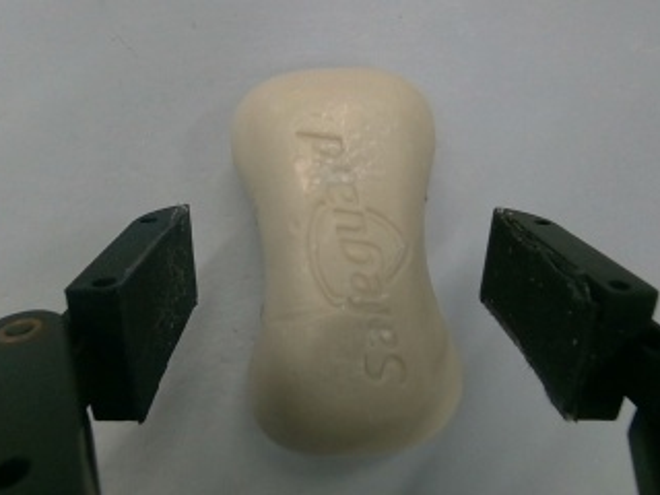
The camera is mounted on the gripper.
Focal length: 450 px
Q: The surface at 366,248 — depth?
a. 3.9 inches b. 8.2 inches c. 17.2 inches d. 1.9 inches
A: a. 3.9 inches
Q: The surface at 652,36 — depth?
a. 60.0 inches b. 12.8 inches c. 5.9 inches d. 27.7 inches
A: c. 5.9 inches
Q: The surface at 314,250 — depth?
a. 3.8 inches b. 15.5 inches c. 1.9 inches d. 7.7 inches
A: a. 3.8 inches
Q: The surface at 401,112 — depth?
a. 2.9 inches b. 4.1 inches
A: b. 4.1 inches
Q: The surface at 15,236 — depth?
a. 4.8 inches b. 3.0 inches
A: a. 4.8 inches
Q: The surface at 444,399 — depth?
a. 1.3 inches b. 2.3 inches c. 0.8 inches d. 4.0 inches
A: d. 4.0 inches
